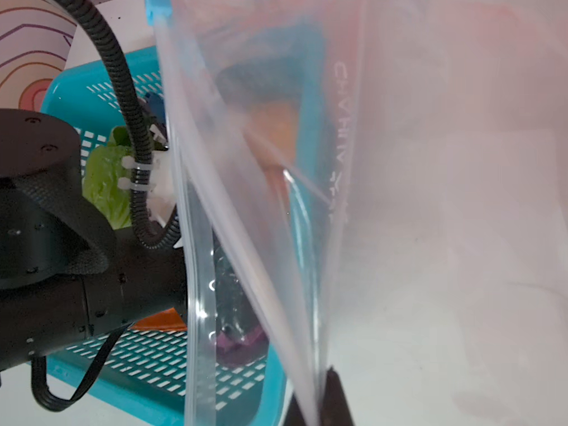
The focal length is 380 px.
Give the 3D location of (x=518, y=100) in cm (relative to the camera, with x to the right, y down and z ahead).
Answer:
(17.5, -7.9, 25.8)

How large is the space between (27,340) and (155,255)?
0.071 metres

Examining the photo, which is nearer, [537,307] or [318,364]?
[318,364]

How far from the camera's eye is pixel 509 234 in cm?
24.9

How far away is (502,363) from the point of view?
0.241 m

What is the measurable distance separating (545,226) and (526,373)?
0.089m

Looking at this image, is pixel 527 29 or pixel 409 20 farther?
pixel 409 20

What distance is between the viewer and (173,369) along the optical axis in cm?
30.8

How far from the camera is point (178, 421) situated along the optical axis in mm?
258

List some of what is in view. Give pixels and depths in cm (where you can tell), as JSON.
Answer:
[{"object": "zip-top bag", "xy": [558, 192], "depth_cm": 23.6}, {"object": "zipper", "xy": [184, 204]}]

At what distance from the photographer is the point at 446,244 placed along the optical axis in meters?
0.272

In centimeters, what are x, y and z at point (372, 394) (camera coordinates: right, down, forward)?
(6.7, 12.5, 28.6)

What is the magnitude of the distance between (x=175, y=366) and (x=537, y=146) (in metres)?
0.310

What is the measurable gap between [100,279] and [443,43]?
0.300 m

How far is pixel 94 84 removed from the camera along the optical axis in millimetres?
413

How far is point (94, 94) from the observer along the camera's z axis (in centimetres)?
42.9

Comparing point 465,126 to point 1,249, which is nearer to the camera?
point 1,249

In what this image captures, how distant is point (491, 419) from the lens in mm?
241
